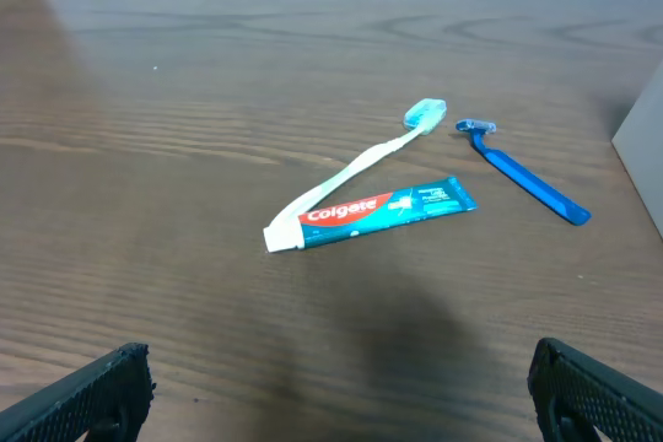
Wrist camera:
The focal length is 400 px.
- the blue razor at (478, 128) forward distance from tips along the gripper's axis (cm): 25.4
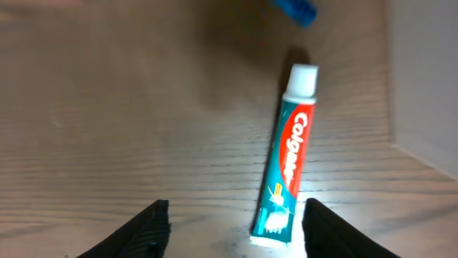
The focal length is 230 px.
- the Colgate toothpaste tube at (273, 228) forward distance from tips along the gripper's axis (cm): 5.6
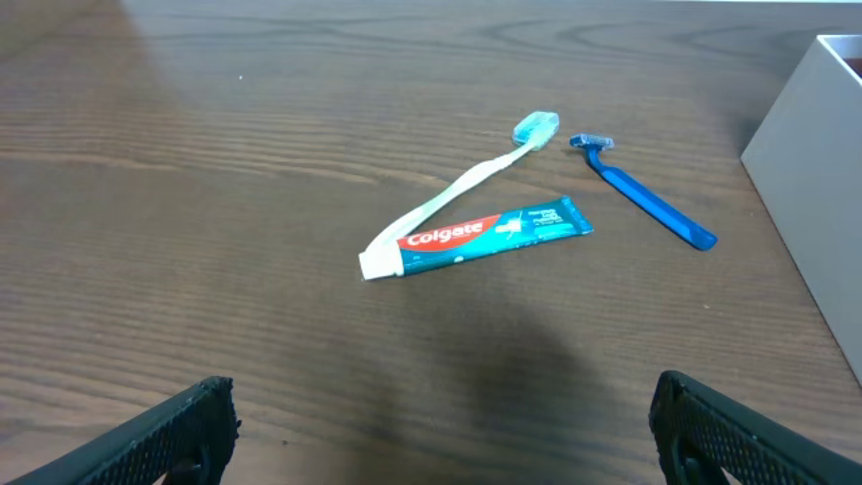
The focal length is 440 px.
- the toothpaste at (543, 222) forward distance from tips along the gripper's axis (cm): 18.2
